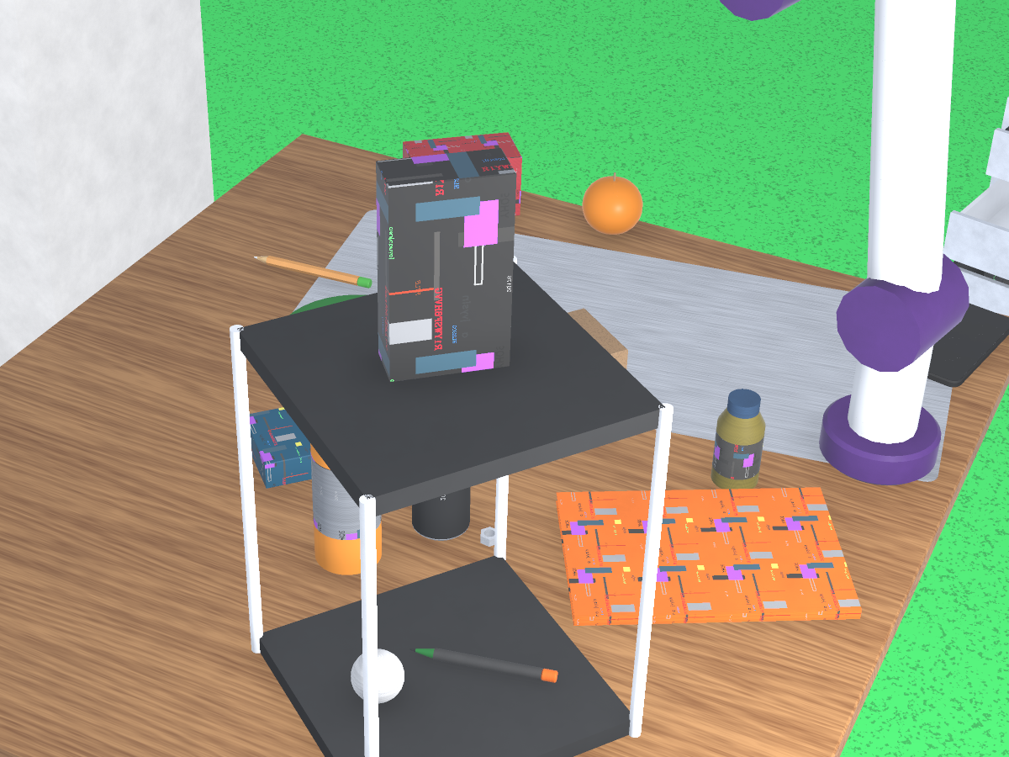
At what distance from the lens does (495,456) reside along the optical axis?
1220mm

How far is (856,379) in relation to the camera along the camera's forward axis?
1.720 metres

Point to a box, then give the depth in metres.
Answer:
(445, 262), 1.244 metres

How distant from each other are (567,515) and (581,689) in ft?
0.757

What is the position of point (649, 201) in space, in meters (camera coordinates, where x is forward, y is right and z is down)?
(4.011, 0.321, -0.391)

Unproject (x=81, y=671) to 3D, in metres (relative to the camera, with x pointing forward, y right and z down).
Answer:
(1.494, -0.349, 0.241)

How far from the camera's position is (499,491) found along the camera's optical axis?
1.561 metres

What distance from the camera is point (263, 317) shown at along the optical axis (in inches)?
76.49

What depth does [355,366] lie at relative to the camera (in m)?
1.304

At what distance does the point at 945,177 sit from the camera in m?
1.599

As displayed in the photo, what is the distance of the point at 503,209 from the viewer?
123.3 centimetres

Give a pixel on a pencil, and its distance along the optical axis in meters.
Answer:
(316, 271), 2.004 meters

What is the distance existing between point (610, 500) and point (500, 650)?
0.769ft

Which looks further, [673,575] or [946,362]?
[946,362]

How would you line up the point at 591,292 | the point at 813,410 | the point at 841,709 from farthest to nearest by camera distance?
the point at 591,292
the point at 813,410
the point at 841,709

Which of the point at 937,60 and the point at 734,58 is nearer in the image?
the point at 937,60

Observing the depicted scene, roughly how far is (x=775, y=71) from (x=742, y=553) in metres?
3.138

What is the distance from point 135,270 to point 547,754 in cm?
85.3

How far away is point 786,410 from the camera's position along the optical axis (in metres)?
1.825
